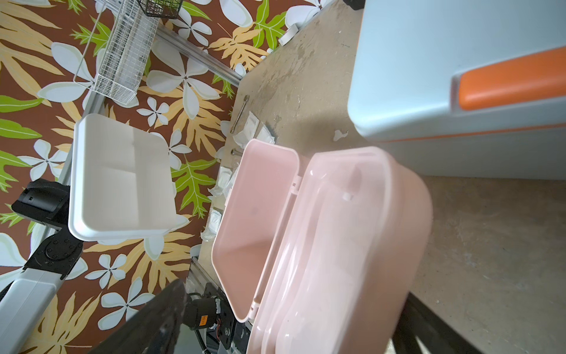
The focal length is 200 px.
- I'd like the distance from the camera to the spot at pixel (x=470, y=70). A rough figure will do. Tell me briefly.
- Close to 0.10 m.
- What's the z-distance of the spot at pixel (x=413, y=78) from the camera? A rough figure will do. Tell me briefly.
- 0.12 m, roughly.
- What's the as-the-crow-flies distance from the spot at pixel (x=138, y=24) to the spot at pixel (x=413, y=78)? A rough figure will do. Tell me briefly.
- Roughly 0.73 m in a straight line.
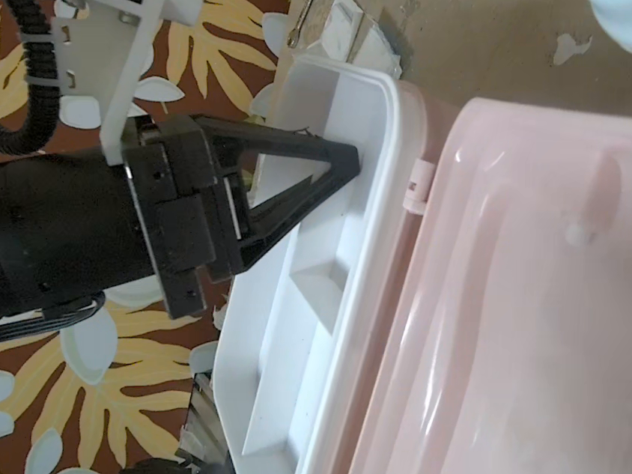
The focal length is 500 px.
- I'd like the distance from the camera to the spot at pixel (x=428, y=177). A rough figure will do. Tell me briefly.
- Close to 0.19 m.
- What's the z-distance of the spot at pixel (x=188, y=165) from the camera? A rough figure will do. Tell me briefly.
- 0.21 m, roughly.
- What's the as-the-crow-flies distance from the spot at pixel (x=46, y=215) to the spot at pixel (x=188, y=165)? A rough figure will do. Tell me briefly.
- Roughly 0.05 m in a straight line.
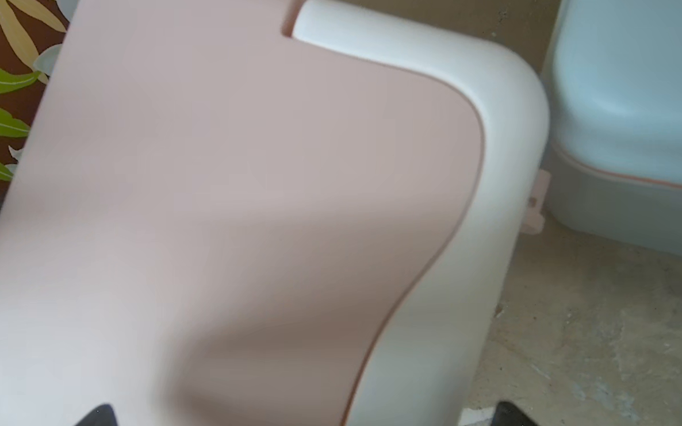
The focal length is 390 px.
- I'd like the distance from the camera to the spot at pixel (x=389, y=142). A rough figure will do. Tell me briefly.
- Close to 0.11 m.
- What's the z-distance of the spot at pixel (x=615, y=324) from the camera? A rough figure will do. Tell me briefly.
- 0.23 m, roughly.
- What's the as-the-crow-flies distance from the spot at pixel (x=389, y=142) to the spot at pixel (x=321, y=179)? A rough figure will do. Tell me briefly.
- Roughly 0.02 m in a straight line.
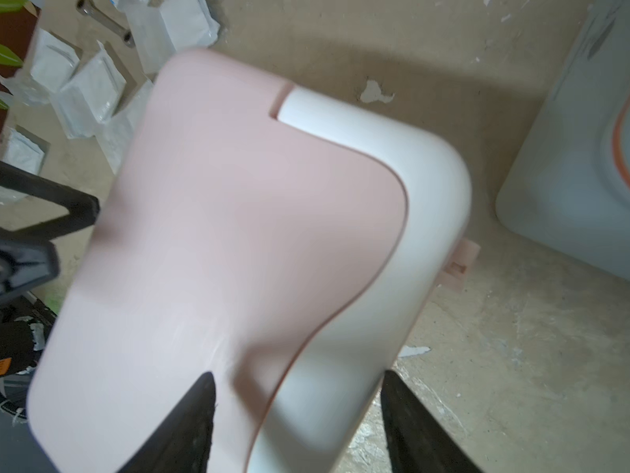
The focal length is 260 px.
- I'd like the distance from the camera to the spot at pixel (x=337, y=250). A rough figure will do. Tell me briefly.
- Close to 0.10 m.
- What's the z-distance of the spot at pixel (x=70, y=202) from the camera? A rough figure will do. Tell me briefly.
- 0.14 m, roughly.
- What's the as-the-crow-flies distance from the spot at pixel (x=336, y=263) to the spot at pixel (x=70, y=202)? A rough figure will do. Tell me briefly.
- Roughly 0.16 m in a straight line.
